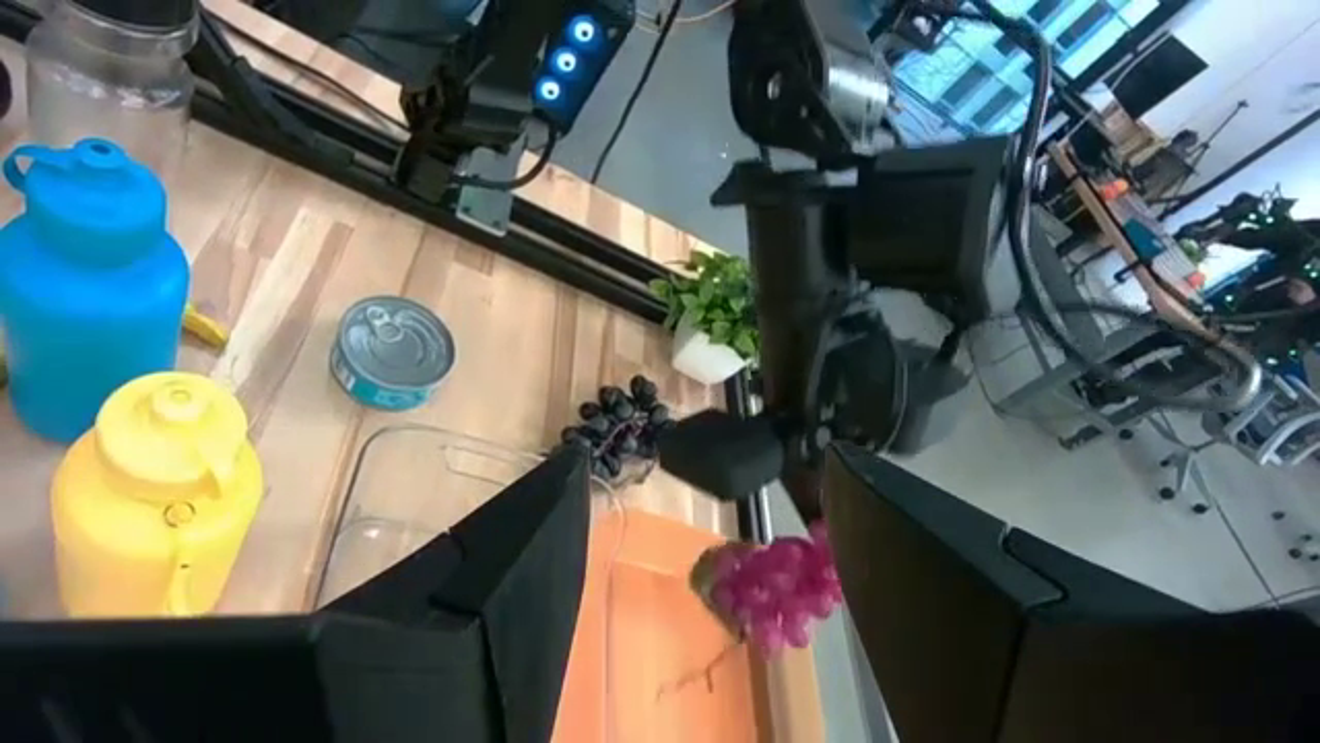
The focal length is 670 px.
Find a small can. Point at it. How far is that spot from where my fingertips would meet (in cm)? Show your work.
Where the fingertips would meet: at (722, 480), depth: about 10.9 cm
Small can: at (392, 353), depth: about 49.5 cm
Ahead = object depth - fingertip depth = 49.5 - 10.9 = 38.6 cm
Right of the fingertips: about -20.6 cm
Down from the fingertips: about -2.7 cm
Total distance = sqrt(ahead^2 + right^2 + down^2) = sqrt(38.6^2 + (-20.6)^2 + (-2.7)^2) = 43.8 cm
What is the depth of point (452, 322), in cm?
58.4
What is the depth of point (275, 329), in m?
0.488
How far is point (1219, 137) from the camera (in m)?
3.796
